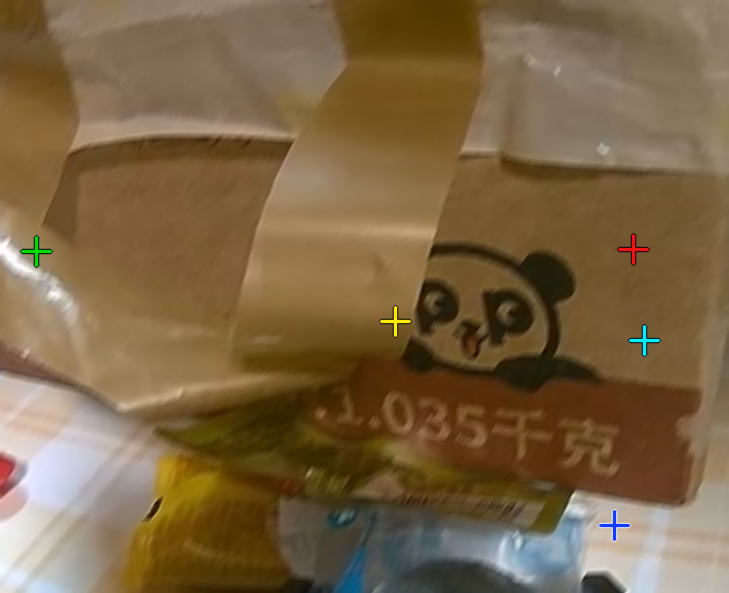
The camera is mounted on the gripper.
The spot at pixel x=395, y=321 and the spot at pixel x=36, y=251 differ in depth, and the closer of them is the spot at pixel x=395, y=321.
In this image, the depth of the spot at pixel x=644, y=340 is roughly 162 millimeters.
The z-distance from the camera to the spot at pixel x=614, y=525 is 179 millimeters.
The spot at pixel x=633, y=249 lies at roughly 154 millimeters from the camera.
